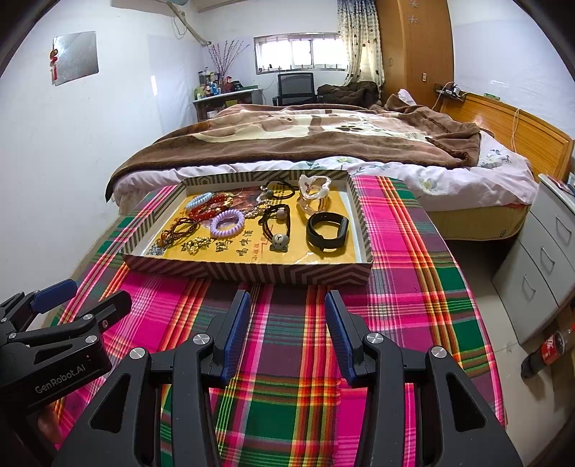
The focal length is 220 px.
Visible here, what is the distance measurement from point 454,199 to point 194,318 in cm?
75.4

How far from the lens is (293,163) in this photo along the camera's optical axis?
63.6 centimetres

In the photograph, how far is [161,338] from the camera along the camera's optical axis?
18.7cm

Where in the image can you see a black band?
[327, 230]

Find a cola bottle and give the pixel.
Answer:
(546, 354)

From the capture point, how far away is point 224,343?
0.07 meters

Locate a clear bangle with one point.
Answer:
(314, 190)

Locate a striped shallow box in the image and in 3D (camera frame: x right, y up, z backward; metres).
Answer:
[248, 275], at (-0.039, -0.036, -0.228)

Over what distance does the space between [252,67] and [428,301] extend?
296.8 cm

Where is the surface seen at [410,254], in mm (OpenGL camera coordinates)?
(159, -17, -252)

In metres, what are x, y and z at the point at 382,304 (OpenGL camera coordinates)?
(0.099, -0.064, -0.203)

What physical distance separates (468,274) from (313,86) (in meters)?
2.46

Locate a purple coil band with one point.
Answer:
(227, 223)

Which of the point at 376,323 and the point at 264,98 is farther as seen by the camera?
the point at 264,98

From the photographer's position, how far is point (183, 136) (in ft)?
2.63

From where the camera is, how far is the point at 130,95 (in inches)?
44.34

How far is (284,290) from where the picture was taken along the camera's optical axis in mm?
230

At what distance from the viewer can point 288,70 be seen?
2123 mm

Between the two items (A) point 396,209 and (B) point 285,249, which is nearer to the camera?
(B) point 285,249

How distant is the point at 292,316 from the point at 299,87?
271.0 cm

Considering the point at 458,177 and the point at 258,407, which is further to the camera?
the point at 458,177

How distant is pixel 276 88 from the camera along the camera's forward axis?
224.6 centimetres
